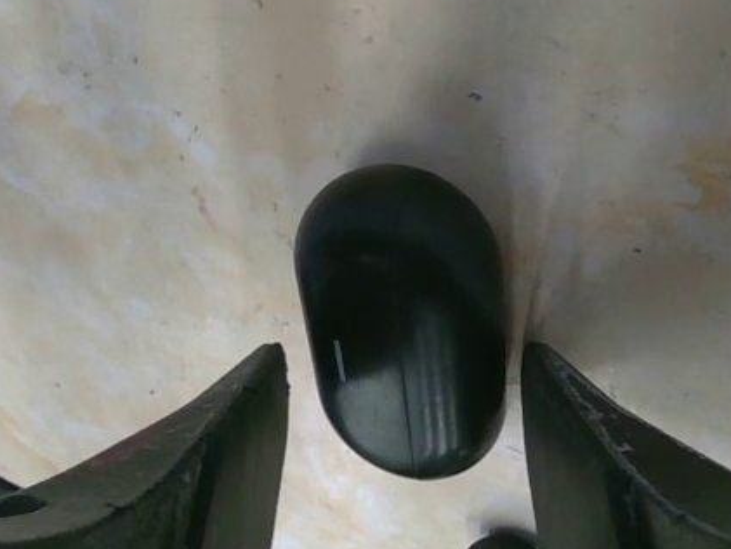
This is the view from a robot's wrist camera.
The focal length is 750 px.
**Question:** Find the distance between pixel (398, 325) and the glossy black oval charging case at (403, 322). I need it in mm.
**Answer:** 1 mm.

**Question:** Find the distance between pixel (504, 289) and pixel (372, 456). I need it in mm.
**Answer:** 40 mm.

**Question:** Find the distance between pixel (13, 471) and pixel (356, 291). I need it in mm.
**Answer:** 241 mm.

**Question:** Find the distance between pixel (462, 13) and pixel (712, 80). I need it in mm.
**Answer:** 40 mm.

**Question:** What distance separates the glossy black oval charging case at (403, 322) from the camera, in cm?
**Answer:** 12.7 cm.

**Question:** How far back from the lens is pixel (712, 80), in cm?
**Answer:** 10.5 cm.

